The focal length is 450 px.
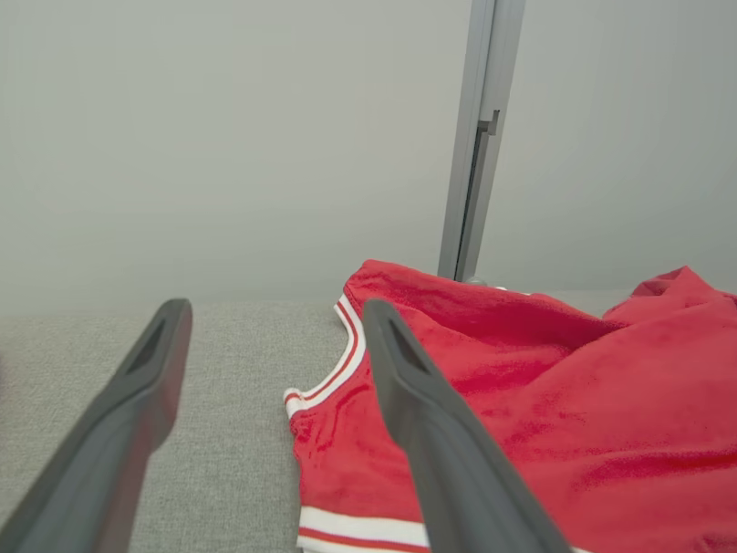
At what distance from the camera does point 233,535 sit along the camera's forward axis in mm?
200

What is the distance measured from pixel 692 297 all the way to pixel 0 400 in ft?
1.743

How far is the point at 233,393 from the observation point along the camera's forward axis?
11.33 inches

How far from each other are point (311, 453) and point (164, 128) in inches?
20.65

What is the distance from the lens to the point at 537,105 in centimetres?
66.6

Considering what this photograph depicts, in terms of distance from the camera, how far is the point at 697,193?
0.762 m

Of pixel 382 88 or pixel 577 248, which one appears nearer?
pixel 382 88

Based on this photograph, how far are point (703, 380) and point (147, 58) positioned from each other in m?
0.650

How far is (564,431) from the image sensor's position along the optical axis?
0.267 m

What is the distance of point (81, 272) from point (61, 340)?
1.227 ft

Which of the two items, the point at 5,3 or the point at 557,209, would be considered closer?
the point at 5,3

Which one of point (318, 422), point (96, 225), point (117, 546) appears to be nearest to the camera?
point (117, 546)

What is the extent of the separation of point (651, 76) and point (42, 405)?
31.98 inches

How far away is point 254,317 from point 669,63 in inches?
26.15

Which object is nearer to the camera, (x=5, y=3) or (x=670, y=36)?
(x=5, y=3)

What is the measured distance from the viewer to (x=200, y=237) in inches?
26.06

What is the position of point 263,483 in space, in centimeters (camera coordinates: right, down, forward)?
(-5.5, 10.9, 22.7)

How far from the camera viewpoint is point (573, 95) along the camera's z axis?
2.190 feet

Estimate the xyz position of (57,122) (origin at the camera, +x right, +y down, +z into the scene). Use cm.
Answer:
(-43.0, -21.7, 55.7)

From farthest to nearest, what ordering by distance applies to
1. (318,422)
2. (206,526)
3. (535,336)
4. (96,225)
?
1. (96,225)
2. (535,336)
3. (318,422)
4. (206,526)

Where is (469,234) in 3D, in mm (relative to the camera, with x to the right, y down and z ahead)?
(156, -66, 742)

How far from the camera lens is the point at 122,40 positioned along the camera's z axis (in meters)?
0.532

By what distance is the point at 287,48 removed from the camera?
0.575 metres
